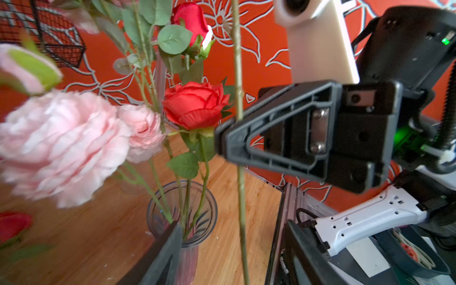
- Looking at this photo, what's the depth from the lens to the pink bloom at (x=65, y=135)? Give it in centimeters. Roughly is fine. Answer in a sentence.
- From where the picture was taken, the pink bloom at (x=65, y=135) is about 9 cm away.
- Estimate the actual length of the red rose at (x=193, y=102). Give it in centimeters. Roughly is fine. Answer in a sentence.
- Lengthwise, the red rose at (x=193, y=102) comes in at around 8 cm.
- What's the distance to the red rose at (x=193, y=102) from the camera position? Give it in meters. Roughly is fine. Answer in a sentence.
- From the lens, the red rose at (x=193, y=102) is about 0.18 m away.
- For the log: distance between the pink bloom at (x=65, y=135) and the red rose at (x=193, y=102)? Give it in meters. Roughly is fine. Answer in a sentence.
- The distance of the pink bloom at (x=65, y=135) from the red rose at (x=193, y=102) is about 0.11 m.
